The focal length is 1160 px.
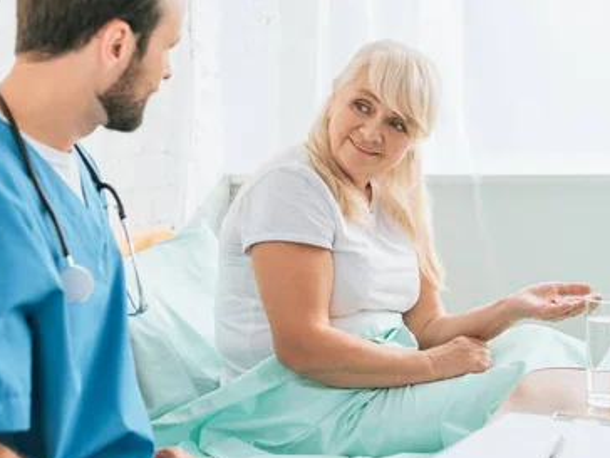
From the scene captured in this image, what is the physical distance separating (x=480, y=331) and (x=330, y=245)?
34 cm

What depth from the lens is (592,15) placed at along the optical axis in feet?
8.93

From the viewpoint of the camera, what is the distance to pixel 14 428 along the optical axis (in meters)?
1.03

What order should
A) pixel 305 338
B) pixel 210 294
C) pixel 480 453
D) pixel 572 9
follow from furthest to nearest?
1. pixel 572 9
2. pixel 210 294
3. pixel 305 338
4. pixel 480 453

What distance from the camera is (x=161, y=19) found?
122cm

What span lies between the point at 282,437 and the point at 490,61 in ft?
4.25

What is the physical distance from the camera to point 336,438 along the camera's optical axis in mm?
1865

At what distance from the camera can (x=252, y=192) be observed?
76.0 inches

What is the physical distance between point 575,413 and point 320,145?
81cm

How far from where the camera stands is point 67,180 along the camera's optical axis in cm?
127

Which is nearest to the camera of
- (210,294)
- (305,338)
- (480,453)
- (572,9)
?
(480,453)

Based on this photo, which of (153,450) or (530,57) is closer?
(153,450)

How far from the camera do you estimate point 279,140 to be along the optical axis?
10.0ft

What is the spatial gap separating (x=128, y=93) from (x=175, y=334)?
2.97ft

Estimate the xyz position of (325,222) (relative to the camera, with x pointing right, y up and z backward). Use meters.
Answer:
(0.03, 0.01, -1.91)

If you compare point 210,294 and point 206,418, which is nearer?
point 206,418

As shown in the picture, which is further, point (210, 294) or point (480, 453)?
point (210, 294)

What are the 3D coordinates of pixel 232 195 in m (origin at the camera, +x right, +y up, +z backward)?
(-0.18, 0.08, -2.95)

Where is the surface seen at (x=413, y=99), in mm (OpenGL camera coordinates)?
(188, 224, -2016)

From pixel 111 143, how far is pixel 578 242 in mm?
1107

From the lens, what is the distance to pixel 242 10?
9.93 ft

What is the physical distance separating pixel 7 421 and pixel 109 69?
380mm

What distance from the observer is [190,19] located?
9.51ft
